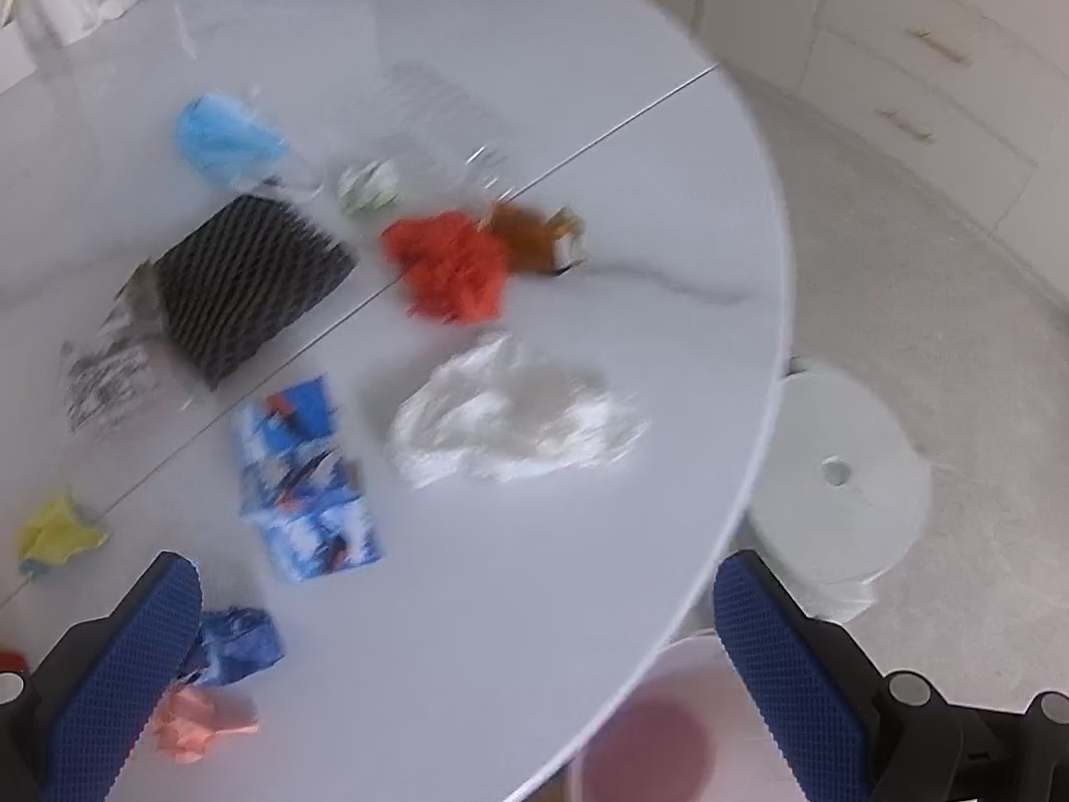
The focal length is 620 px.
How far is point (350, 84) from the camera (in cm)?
48.5
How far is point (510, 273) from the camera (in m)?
0.36
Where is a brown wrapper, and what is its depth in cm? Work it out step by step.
Pixel: (538, 236)
Edge pixels: (494, 235), (580, 246)
Size in pixels = √((580 - 494)² + (246 - 235)²) = 87 px
Physical size ≈ 5.1 cm
Depth = focal length × physical size / size in pixels = 620 × 5.1 / 87 = 36.3 cm
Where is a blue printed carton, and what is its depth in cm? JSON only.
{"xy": [307, 492], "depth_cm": 25.2}
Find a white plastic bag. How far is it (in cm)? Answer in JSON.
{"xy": [508, 427], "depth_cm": 30.0}
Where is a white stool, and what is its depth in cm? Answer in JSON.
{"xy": [839, 487], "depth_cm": 60.4}
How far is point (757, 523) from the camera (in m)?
0.59
